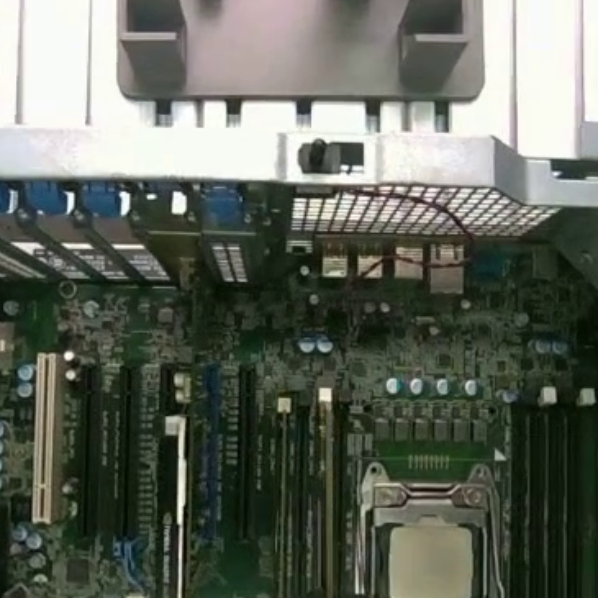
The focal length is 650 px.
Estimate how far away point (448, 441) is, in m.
0.344
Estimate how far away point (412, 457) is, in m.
0.343
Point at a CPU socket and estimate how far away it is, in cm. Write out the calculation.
Pixel: (428, 536)
Edge pixels: (357, 553), (498, 553)
Size in the image = 498 - 357 = 141 px
Real size: about 7.4 cm
Depth = focal length * real size / size in the image = 650 * 7.4 / 141 = 34.1 cm
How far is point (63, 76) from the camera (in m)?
0.366
